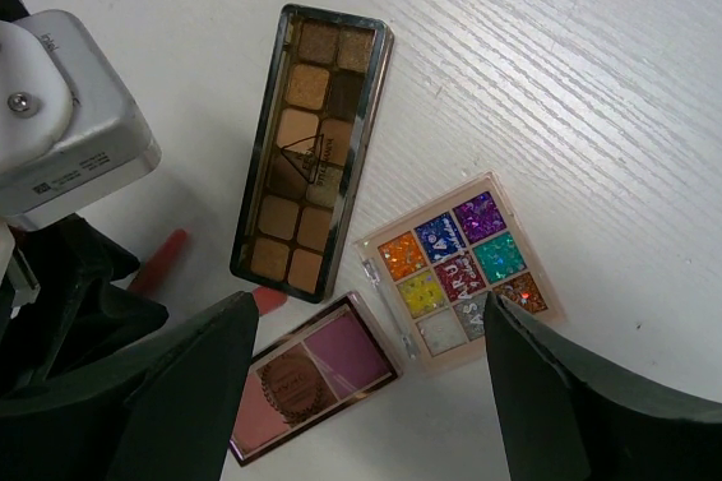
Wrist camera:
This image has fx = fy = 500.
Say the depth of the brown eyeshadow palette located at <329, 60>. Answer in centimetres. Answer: The distance between the lens and the brown eyeshadow palette located at <329, 60> is 22.5 cm.
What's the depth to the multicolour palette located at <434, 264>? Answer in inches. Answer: Relative to the camera, the multicolour palette located at <434, 264> sits at a depth of 8.7 in.
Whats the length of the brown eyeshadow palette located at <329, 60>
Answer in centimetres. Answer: The real-world length of the brown eyeshadow palette located at <329, 60> comes to approximately 13.0 cm.
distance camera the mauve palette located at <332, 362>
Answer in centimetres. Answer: The camera is separated from the mauve palette located at <332, 362> by 24.1 cm.
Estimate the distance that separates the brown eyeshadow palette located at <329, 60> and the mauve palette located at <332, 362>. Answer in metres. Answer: The estimated distance from the mauve palette located at <332, 362> to the brown eyeshadow palette located at <329, 60> is 0.141 m.
